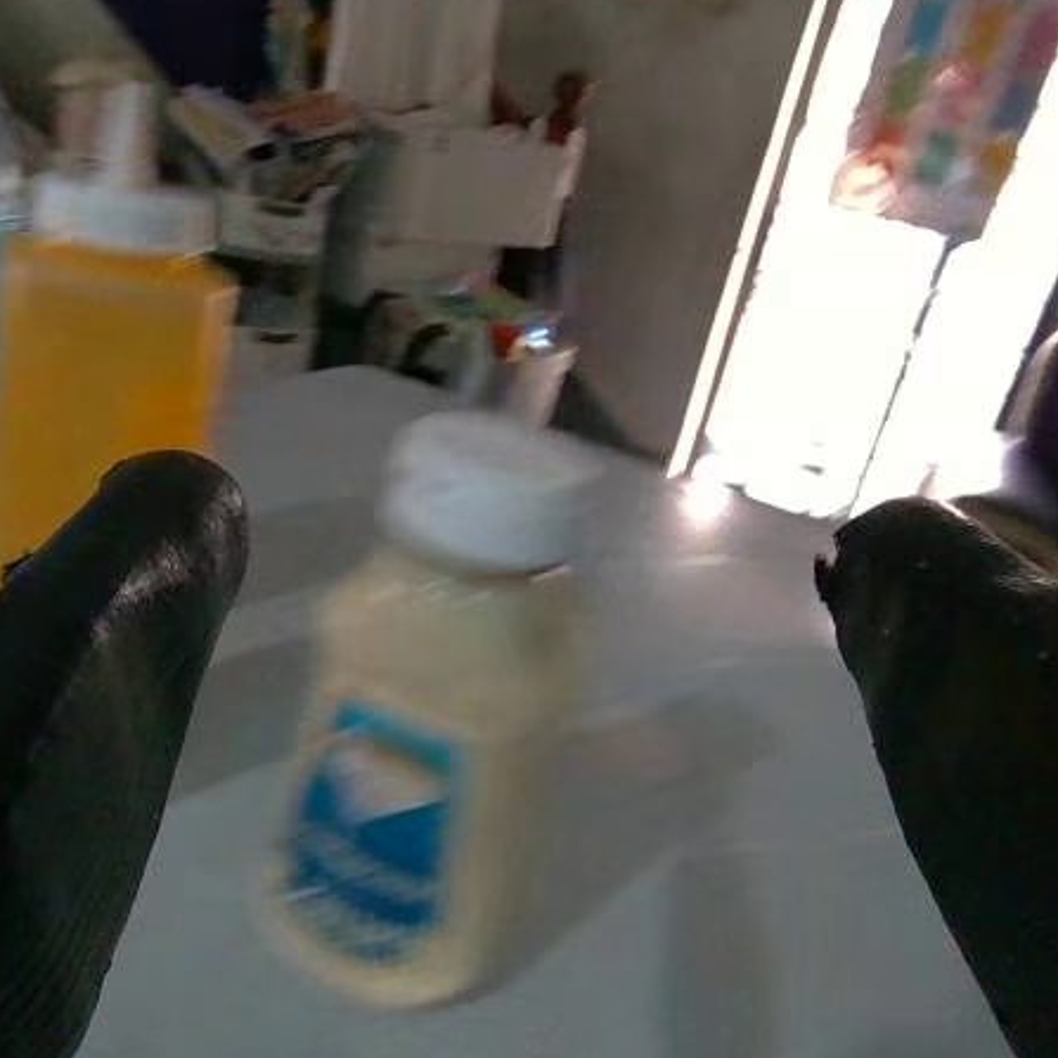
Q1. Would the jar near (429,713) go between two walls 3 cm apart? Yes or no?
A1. no

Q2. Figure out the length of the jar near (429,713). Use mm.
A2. 138 mm

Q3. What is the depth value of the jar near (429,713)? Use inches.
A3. 7.6 in

